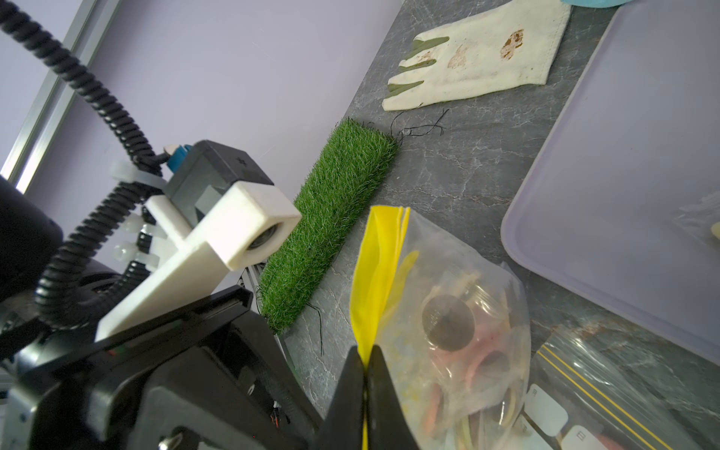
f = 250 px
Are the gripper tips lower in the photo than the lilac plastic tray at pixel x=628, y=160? yes
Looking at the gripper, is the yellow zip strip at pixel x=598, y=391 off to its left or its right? right
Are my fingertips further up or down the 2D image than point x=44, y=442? up
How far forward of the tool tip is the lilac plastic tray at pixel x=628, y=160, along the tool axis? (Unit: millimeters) 137 millimeters
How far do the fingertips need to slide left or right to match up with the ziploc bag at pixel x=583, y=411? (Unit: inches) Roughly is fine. right: 6 inches
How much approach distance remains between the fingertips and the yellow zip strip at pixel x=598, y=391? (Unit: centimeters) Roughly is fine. 4 centimeters
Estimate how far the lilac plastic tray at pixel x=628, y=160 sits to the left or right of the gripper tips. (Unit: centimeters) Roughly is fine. right: 21 centimeters
